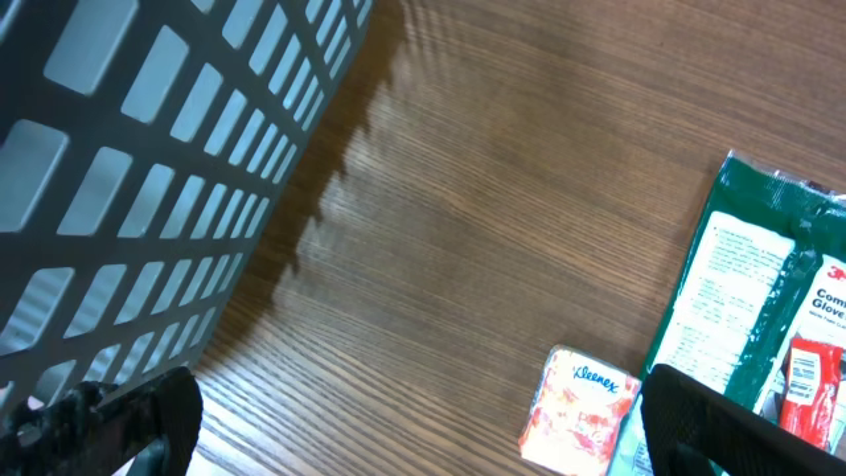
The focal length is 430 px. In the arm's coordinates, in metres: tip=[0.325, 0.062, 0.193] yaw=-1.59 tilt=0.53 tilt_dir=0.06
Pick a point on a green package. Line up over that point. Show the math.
Green package: at (759, 295)
Going straight down, the gripper lands at: (436, 311)
Offset right in the picture ≈ 0.211 m
Offset up in the picture ≈ 0.012 m
Picture right, in the arm's axes = (cos(yaw), sin(yaw)) = (cos(-1.59), sin(-1.59)) = (-0.019, -1.000)
Picture up, in the arm's axes = (-sin(yaw), cos(yaw)) = (1.000, -0.019)
Move = offset right × picture right + offset up × picture up = 0.211 × (-0.019, -1.000) + 0.012 × (1.000, -0.019) = (0.008, -0.211) m
Goal = tip + move = (0.325, 0.062) + (0.008, -0.211) = (0.333, -0.149) m
Length of the move = √(0.008² + (-0.211)²) = 0.211 m
Lined up before the move (within 0.02 m)? 0.211 ≥ 0.02, so no
